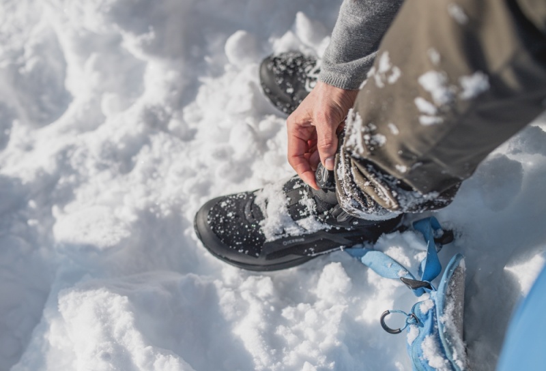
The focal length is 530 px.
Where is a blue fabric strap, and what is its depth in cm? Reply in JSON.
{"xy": [398, 268], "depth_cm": 69.8}
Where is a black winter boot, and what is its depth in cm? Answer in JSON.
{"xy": [282, 225], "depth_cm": 75.7}
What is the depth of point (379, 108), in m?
0.48
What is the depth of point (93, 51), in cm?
97.0
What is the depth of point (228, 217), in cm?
79.2
